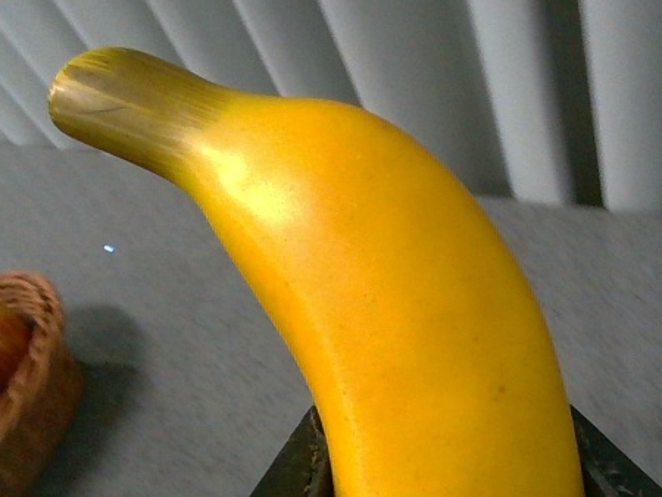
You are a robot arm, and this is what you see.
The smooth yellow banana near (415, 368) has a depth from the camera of 0.070 meters.
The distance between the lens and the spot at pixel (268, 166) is 0.084 meters.
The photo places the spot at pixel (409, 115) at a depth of 0.440 meters.
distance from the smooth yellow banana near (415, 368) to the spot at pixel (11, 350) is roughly 0.446 meters
